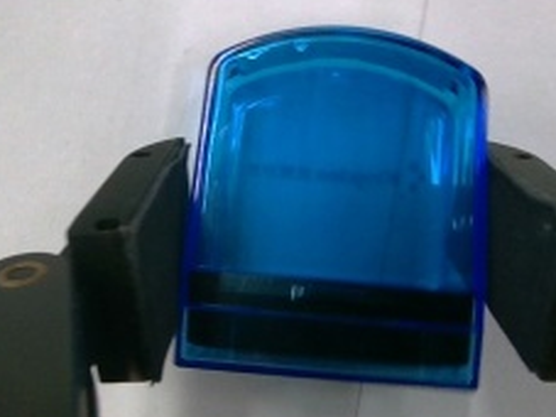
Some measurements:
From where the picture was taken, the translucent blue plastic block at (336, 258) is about 85 mm away.
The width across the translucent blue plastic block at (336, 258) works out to 48 mm.
